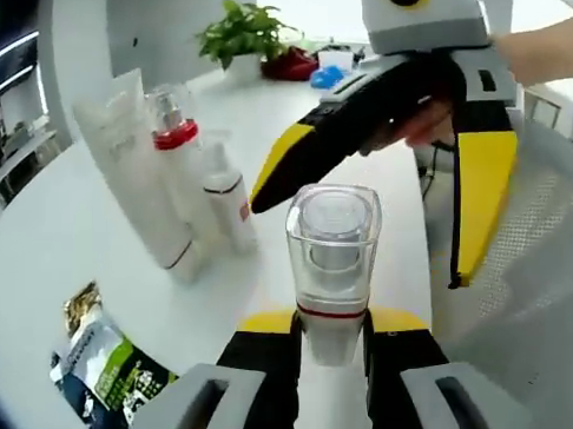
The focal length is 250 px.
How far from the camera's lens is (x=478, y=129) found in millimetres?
65

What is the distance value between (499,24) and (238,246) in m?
2.524

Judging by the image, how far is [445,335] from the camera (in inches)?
6.08

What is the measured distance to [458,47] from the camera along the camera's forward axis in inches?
3.64

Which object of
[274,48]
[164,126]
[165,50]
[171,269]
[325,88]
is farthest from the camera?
[165,50]

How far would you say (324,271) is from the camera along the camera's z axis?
0.076m

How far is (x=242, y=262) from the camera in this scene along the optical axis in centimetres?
24.1

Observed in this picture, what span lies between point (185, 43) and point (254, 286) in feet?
9.279

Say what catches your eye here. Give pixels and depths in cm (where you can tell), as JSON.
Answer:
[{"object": "clear-capped bottle", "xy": [333, 253]}, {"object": "standing tube", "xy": [140, 177], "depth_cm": 15.4}]

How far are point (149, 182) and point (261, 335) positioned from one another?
136mm

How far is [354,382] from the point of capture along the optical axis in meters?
0.144

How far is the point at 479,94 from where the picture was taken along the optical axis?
71 mm

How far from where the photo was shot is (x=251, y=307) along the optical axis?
0.202 m

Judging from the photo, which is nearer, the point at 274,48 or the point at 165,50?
the point at 274,48

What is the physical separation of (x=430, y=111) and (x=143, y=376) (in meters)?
0.296

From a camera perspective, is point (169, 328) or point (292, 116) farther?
point (292, 116)

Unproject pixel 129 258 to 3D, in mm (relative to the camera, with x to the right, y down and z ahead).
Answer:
(-190, 54, 252)

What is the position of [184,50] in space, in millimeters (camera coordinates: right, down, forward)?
(-1176, -1716, 2100)
